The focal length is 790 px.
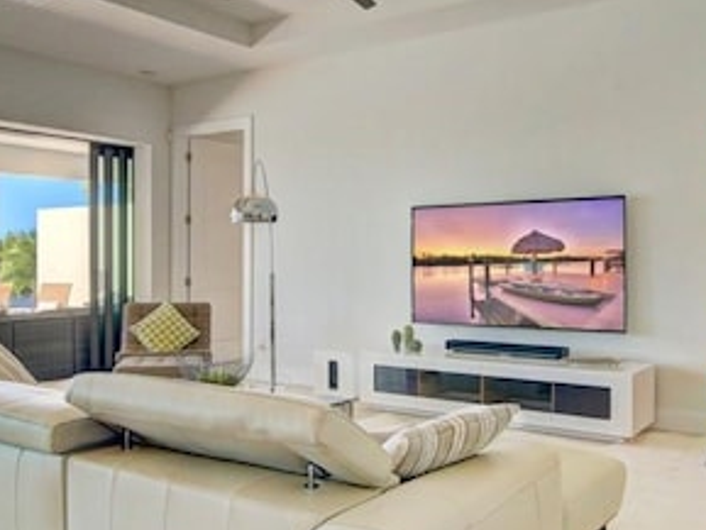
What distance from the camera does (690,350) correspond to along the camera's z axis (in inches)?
203

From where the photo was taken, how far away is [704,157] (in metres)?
5.10

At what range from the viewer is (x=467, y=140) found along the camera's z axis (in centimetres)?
598

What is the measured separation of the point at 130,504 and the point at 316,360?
13.9 ft

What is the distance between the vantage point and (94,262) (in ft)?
24.5

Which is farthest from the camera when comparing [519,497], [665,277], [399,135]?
[399,135]

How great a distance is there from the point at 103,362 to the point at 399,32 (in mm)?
4166

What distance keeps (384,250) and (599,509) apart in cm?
379

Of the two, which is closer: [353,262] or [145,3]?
[145,3]

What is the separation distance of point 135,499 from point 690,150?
4.27m

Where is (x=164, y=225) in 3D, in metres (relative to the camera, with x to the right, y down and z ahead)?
(-1.89, -0.39, 7.75)

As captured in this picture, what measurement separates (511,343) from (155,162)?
392 centimetres

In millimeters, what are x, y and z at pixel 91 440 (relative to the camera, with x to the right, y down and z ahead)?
(-825, 551, 2435)

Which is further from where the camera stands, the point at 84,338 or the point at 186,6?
the point at 84,338

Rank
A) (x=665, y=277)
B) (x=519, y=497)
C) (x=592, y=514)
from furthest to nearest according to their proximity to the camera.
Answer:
(x=665, y=277) > (x=592, y=514) > (x=519, y=497)

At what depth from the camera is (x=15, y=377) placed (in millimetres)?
3334

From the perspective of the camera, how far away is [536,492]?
7.58 feet

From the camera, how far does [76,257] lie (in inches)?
460

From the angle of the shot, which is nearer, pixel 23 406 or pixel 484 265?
pixel 23 406

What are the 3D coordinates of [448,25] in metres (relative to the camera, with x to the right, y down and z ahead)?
(0.68, -1.74, 5.79)

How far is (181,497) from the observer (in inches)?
81.1

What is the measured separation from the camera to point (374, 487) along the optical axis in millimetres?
2020

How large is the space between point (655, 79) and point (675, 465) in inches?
96.6
